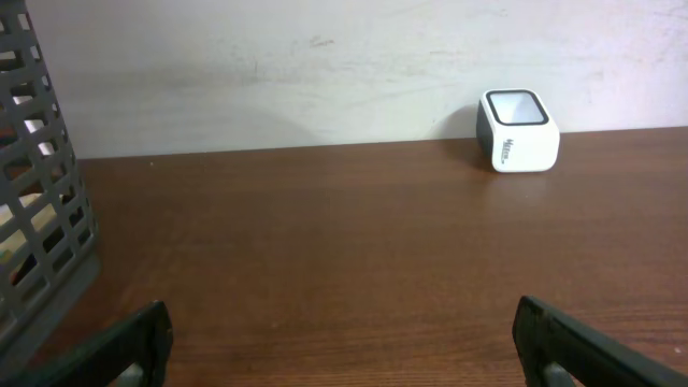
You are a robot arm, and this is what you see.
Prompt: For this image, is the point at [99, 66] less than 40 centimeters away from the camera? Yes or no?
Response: no

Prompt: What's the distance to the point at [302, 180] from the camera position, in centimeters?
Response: about 51 centimeters

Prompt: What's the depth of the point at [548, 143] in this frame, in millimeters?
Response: about 476 millimeters

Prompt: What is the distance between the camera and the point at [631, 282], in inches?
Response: about 12 inches

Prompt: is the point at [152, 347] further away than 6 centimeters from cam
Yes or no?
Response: yes

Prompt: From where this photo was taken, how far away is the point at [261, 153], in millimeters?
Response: about 604 millimeters

